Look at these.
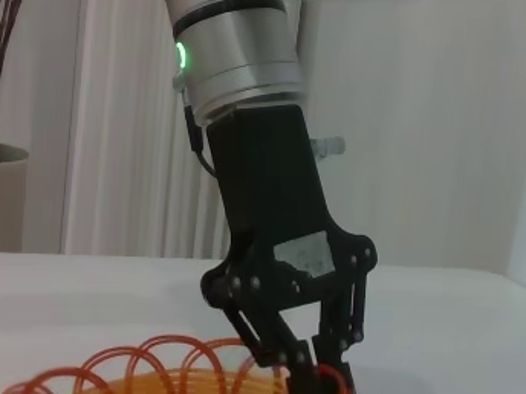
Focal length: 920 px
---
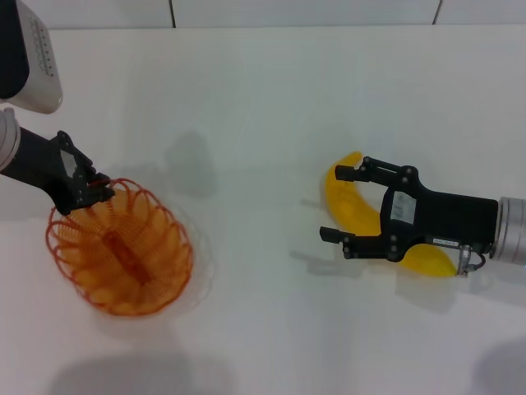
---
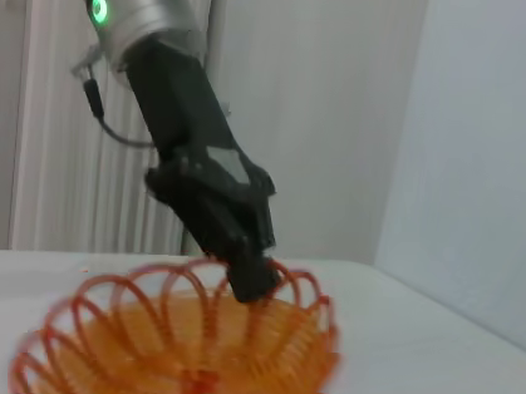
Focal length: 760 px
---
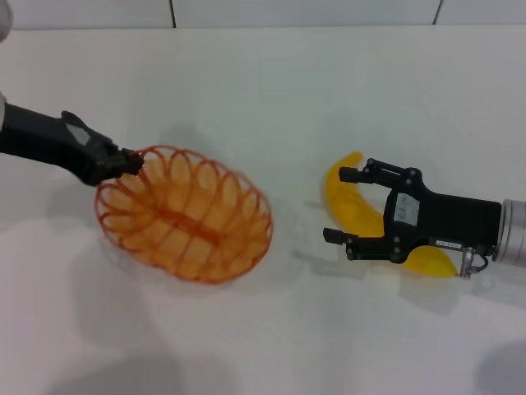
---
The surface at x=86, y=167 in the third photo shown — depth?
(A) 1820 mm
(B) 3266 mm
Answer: A
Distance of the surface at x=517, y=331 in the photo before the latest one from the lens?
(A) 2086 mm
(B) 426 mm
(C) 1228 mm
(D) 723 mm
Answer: D
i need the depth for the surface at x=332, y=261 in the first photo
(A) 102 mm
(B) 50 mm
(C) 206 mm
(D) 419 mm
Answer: D
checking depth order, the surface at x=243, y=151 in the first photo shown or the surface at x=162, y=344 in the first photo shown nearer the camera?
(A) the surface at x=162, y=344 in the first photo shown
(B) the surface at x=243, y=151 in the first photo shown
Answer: B
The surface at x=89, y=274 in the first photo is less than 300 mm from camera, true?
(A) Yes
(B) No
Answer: B
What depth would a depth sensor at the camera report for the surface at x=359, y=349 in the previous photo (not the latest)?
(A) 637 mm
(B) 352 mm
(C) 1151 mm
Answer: A
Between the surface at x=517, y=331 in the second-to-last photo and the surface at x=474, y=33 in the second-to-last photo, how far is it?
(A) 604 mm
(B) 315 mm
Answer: B
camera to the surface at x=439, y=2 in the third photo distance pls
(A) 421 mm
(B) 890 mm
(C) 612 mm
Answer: B
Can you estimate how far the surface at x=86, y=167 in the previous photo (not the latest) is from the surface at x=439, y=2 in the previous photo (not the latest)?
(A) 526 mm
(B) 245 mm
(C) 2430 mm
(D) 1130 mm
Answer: D
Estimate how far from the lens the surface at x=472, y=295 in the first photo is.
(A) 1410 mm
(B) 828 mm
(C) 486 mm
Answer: B
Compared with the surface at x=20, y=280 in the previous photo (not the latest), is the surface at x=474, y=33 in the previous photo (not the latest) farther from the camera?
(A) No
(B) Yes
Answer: B
